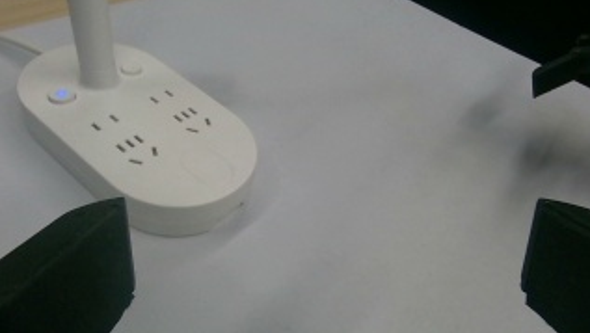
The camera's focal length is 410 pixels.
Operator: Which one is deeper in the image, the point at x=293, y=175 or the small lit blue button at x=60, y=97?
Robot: I think the point at x=293, y=175.
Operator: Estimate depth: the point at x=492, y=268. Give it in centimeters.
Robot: Looks like 28.2 cm.
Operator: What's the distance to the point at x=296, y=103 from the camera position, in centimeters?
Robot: The depth is 36.3 cm.
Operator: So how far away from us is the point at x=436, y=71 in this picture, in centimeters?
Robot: I'd estimate 46.1 cm.
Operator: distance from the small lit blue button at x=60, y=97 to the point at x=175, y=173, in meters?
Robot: It's about 0.094 m.
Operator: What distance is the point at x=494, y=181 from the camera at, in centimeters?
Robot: 35.0 cm or so.
